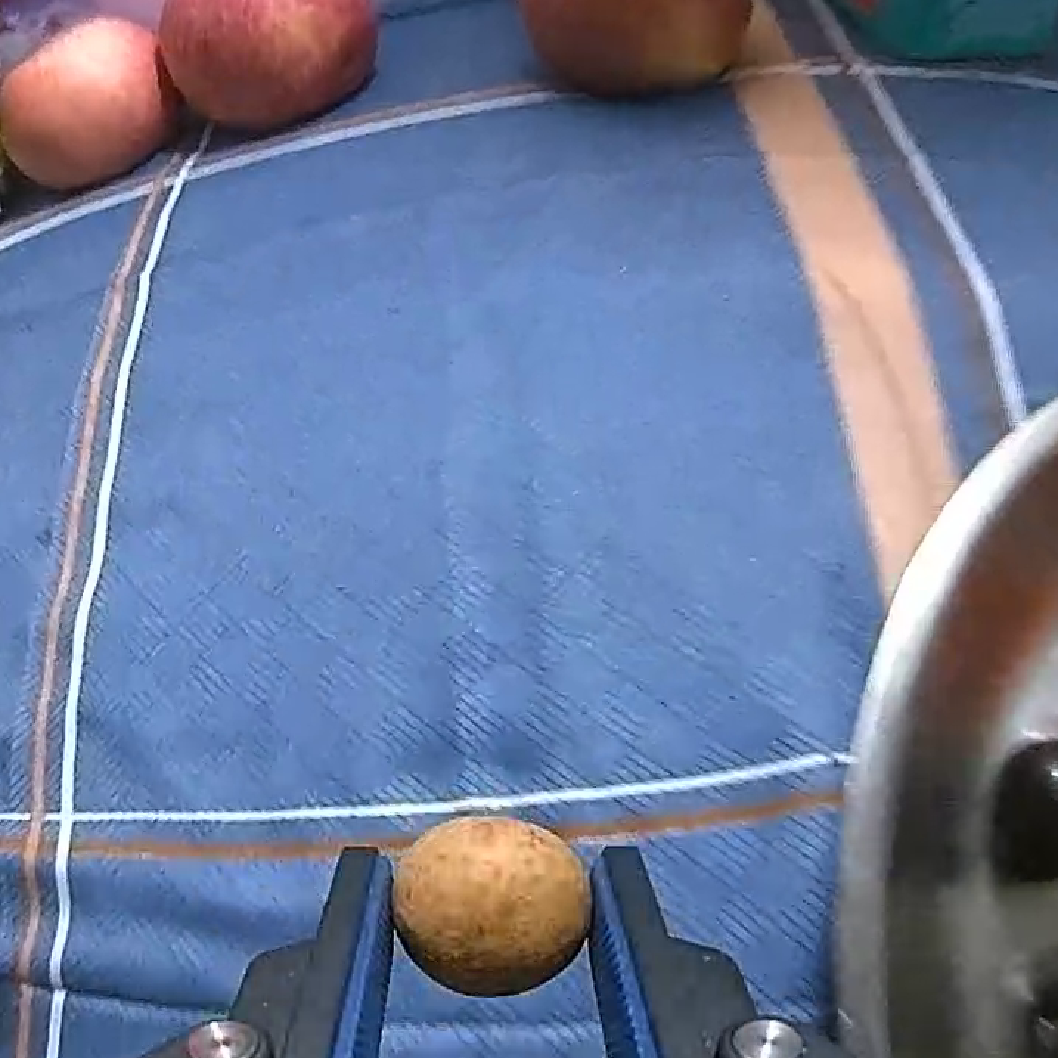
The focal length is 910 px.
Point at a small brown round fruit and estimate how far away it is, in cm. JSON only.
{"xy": [487, 905], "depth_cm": 11.1}
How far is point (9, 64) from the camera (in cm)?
28.4
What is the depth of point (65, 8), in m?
0.288
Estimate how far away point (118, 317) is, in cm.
26.1
